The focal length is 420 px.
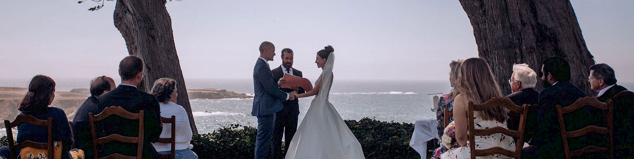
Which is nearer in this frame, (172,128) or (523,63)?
(172,128)

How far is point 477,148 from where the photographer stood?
9.84 ft

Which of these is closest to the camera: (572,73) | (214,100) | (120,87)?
(120,87)

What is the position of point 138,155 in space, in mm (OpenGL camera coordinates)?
(-1200, -509, -2842)

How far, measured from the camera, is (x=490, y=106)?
2.75 meters

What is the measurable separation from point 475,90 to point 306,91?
259cm

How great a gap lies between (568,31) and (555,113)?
2461 millimetres

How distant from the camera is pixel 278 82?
5.11 m

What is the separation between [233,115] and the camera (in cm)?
2038

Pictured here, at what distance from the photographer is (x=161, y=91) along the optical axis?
341 centimetres

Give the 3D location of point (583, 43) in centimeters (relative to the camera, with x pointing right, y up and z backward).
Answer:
(311, 42, -495)

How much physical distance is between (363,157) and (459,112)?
81.3 inches

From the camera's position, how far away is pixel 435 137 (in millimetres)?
4832

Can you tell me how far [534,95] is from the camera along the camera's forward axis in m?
3.43

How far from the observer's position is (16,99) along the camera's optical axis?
11.1ft

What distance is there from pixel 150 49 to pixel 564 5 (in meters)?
5.49

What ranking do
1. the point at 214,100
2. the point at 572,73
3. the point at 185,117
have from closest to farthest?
1. the point at 185,117
2. the point at 572,73
3. the point at 214,100

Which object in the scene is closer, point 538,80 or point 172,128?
point 172,128

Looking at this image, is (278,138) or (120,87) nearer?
(120,87)

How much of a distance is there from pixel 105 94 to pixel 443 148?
2.63 metres

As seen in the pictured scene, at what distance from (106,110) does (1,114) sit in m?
7.10

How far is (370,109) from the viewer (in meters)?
27.6

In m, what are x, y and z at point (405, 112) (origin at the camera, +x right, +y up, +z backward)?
(5.54, -2.06, -26.41)
